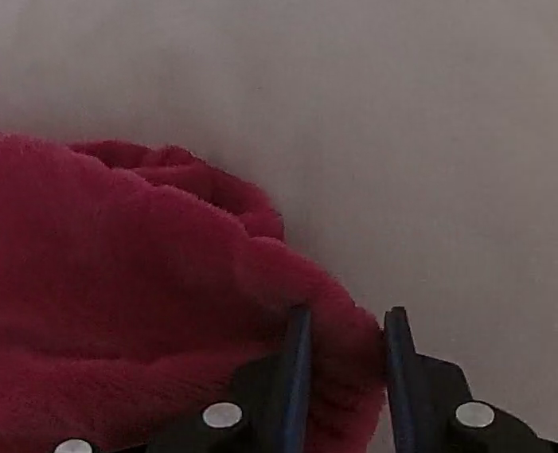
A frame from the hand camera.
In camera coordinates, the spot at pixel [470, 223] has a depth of 5.7 inches.
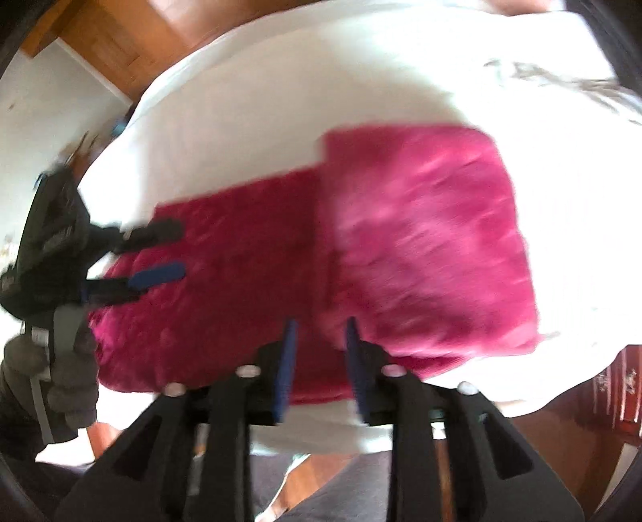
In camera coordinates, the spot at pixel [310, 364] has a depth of 7.8 inches.
